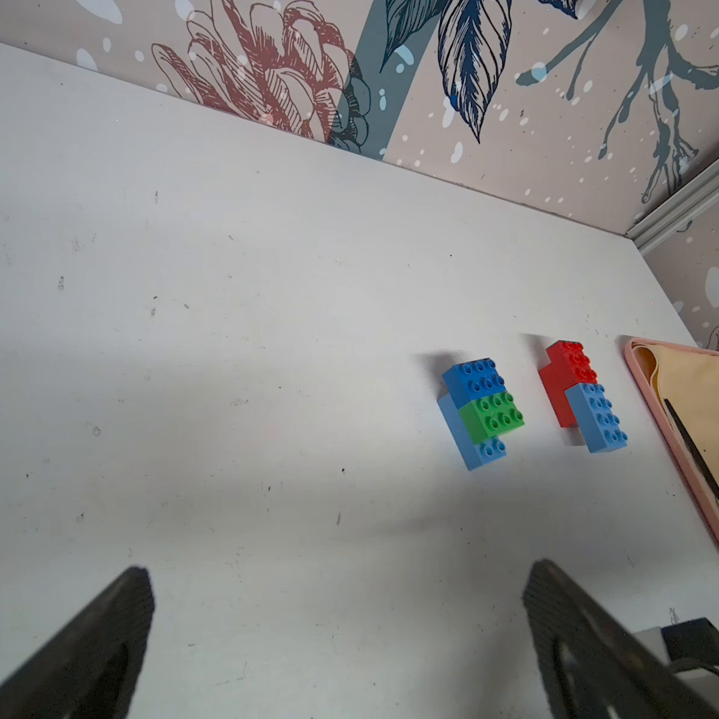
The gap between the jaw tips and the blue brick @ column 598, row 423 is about 395 mm.
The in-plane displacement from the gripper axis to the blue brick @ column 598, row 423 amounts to 258 mm right and 148 mm down.
